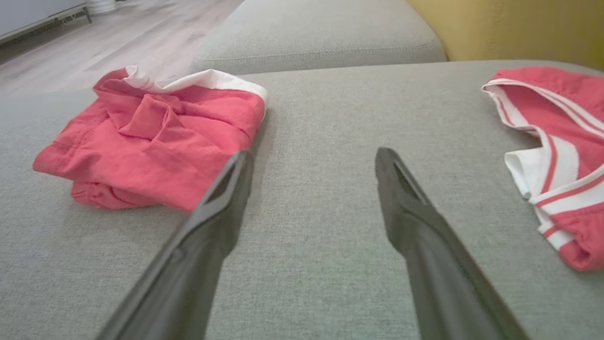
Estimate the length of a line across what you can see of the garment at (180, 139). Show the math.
Real size ≈ 15.4 cm
Edge pixels: (58, 135), (251, 142)
Size in pixels = √((251 − 58)² + (142 − 135)²) = 193 px
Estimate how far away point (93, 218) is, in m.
0.238
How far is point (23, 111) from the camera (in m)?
0.424
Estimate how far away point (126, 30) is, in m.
2.433
